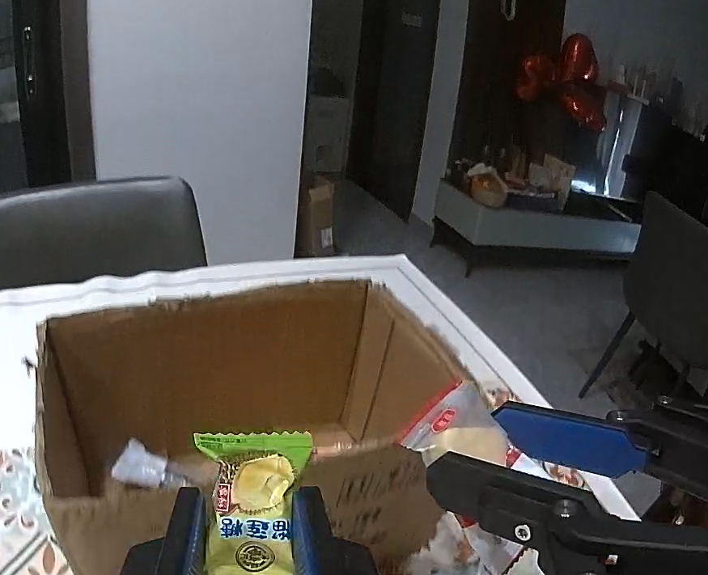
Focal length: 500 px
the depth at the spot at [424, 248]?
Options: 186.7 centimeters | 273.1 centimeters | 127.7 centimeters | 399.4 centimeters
273.1 centimeters
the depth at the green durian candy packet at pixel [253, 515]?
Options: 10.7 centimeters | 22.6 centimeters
10.7 centimeters
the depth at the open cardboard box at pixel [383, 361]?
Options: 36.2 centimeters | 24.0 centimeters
36.2 centimeters
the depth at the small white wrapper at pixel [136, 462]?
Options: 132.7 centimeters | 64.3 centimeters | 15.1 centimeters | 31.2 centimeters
31.2 centimeters
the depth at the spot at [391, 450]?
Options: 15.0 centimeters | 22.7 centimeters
22.7 centimeters
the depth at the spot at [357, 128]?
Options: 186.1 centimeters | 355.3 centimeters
355.3 centimeters
